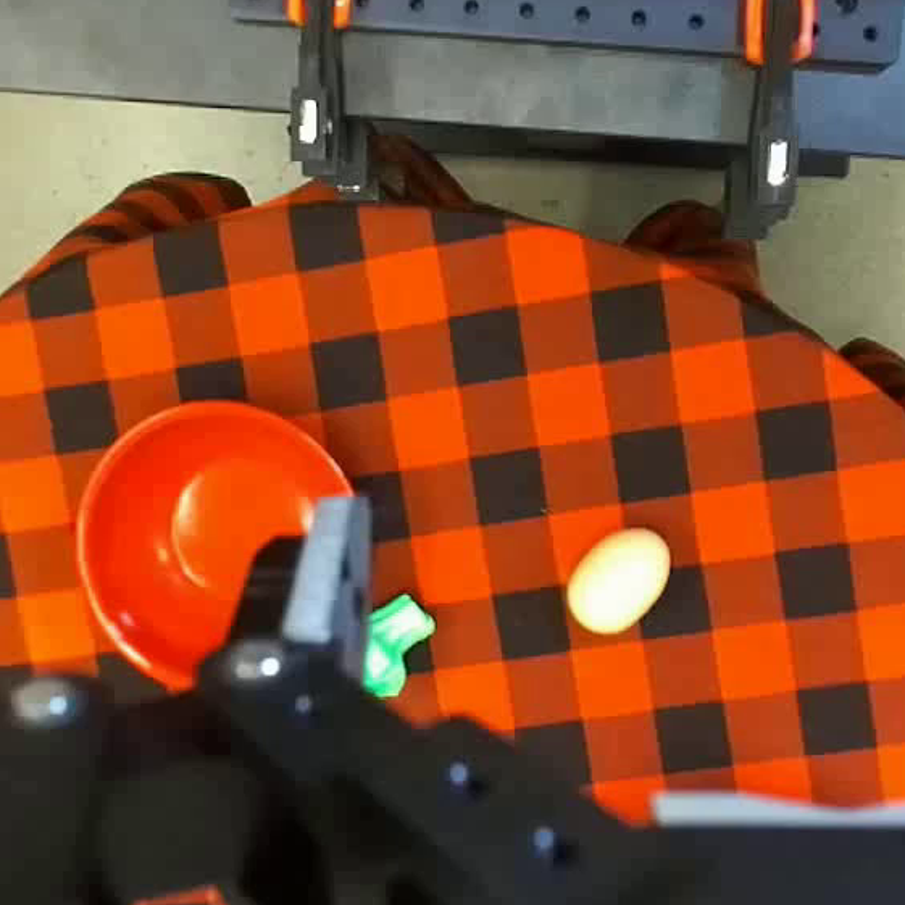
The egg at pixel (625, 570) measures 1.8 in across.
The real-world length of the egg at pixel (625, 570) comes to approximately 2.6 in.
